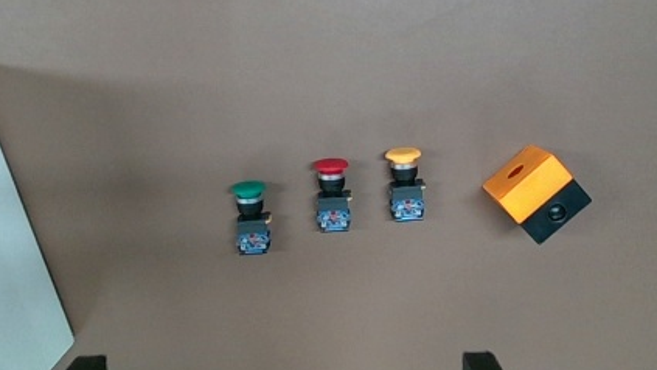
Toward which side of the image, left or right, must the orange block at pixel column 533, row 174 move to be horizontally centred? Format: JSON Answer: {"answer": "left"}
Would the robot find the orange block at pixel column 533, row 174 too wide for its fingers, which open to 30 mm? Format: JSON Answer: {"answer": true}
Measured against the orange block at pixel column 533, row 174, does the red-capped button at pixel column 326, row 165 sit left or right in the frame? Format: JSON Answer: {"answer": "left"}
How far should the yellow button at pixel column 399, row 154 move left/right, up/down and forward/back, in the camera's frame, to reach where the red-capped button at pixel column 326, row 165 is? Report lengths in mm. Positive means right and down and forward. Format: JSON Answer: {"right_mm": -79, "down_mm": 12, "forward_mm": 4}
